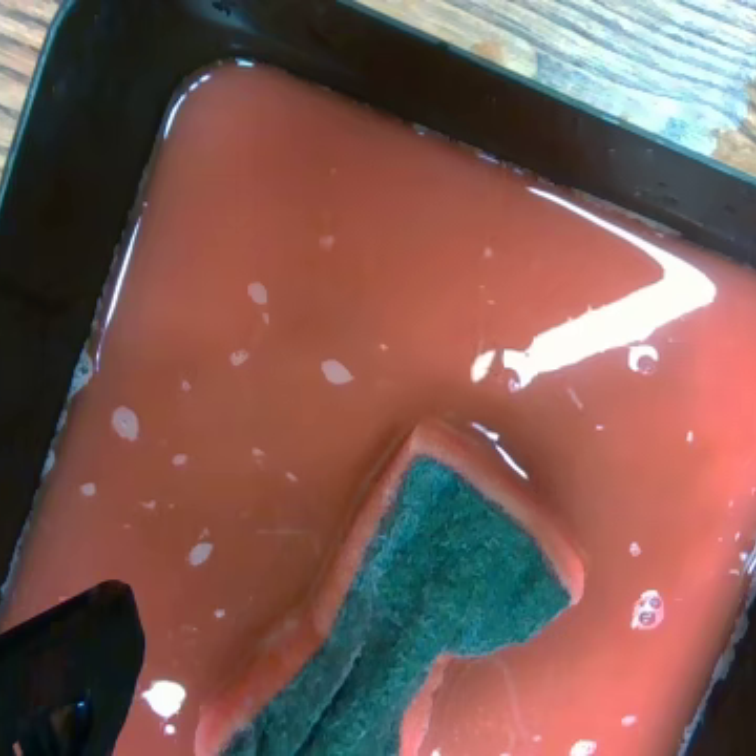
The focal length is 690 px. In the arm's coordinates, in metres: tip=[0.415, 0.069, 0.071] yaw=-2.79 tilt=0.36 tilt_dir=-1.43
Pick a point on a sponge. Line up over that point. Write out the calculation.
Sponge: pixel (454, 576)
Going straight down, the gripper lands at: (450, 521)
Error right in the image ≈ 0.001 m
Error up in the image ≈ -0.012 m
Image right, in the arm's axes = (cos(yaw), sin(yaw)) = (cos(-2.79), sin(-2.79)) = (-0.939, -0.344)
Image up, in the arm's axes = (-sin(yaw), cos(yaw)) = (0.344, -0.939)
Move = error right × image right + error up × image up = 0.001 × (-0.939, -0.344) + (-0.012) × (0.344, -0.939) = (-0.005, 0.011) m
Target = tip + move = (0.415, 0.069) + (-0.005, 0.011) = (0.410, 0.080) m
Distance to move = √((-0.005)² + 0.011²) = 0.012 m
Lined up before moving (within 0.02 m)? 0.012 < 0.02, so yes
